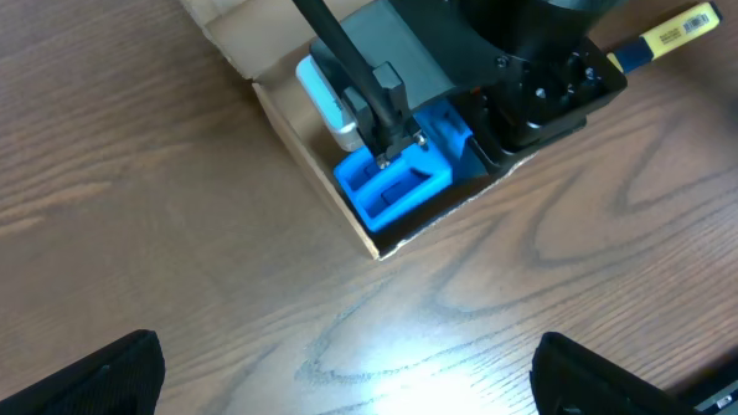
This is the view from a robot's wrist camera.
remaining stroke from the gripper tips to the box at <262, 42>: 20.9 cm
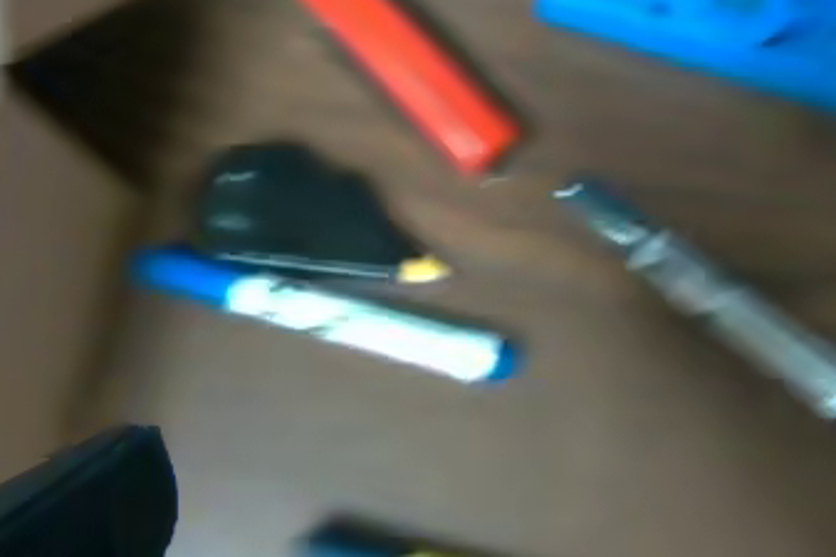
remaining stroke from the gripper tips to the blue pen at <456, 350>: 16.0 cm
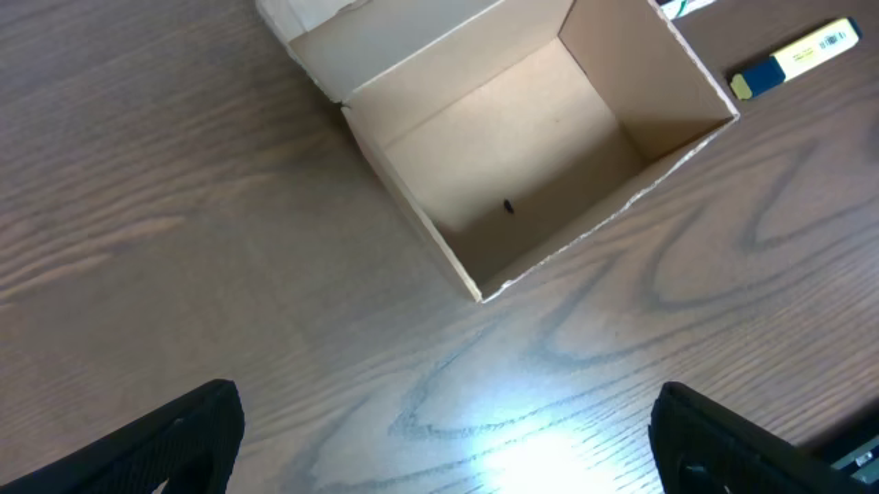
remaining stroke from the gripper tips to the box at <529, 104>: 30.3 cm
